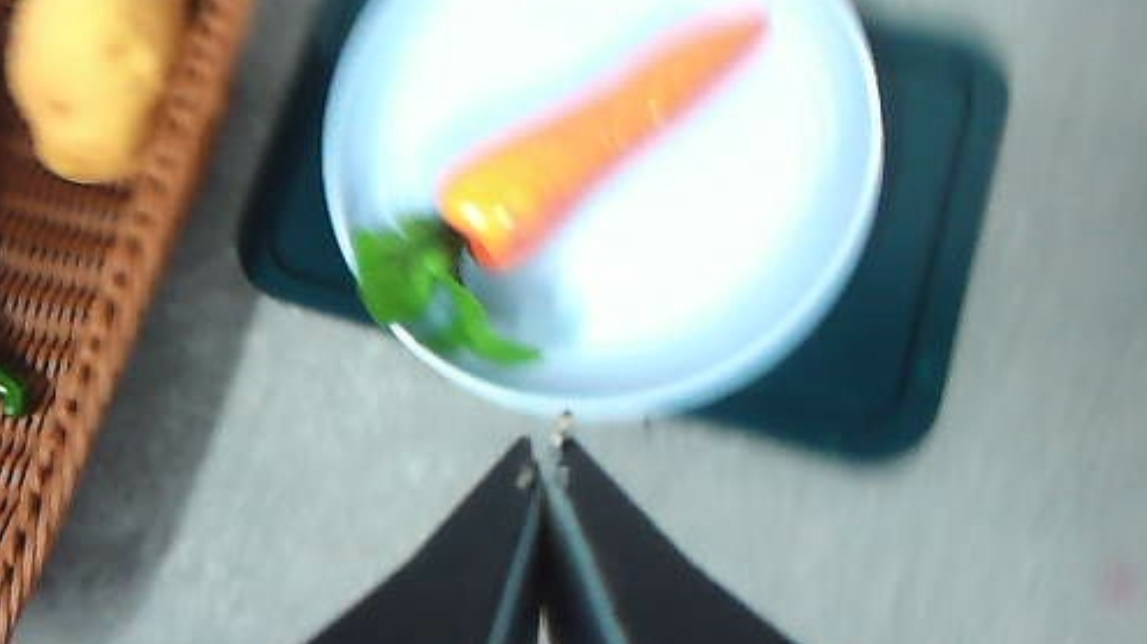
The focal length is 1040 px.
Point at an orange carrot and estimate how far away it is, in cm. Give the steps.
Location: (513, 195)
Endpoints: (463, 237), (699, 25)
Span in the image = √((699 - 463)² + (237 - 25)²) = 317 px
Actual span ≈ 11.9 cm
Distance from the camera = focal length · actual span / span in the image = 1040 · 11.9 / 317 = 39.0 cm
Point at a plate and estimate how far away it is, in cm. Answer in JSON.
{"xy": [703, 260], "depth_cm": 38.3}
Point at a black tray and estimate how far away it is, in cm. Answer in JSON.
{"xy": [858, 392], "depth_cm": 36.5}
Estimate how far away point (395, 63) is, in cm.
40.4
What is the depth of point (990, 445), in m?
0.36
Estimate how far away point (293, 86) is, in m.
0.43
